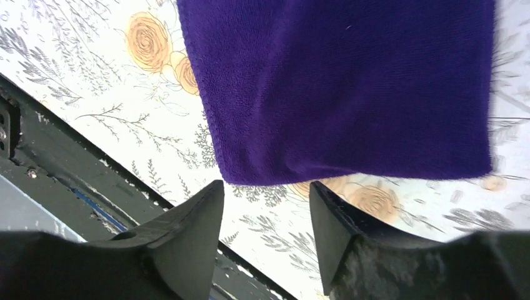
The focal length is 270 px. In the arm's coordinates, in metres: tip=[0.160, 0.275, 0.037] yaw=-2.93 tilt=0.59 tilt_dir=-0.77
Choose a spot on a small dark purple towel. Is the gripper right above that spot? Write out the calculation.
Small dark purple towel: at (343, 82)
Going straight down, the gripper lands at: (281, 164)
Offset right in the image ≈ 0.033 m
Offset up in the image ≈ 0.052 m
Image right, in the arm's axes = (cos(yaw), sin(yaw)) = (cos(-2.93), sin(-2.93)) = (-0.978, -0.210)
Image up, in the arm's axes = (-sin(yaw), cos(yaw)) = (0.210, -0.978)
Move = offset right × image right + offset up × image up = 0.033 × (-0.978, -0.210) + 0.052 × (0.210, -0.978) = (-0.021, -0.058) m
New position = tip + move = (0.160, 0.275) + (-0.021, -0.058) = (0.139, 0.217) m
Distance to move = √((-0.021)² + (-0.058)²) = 0.062 m
Lined up (within 0.02 m)? 0.062 ≥ 0.02, so no
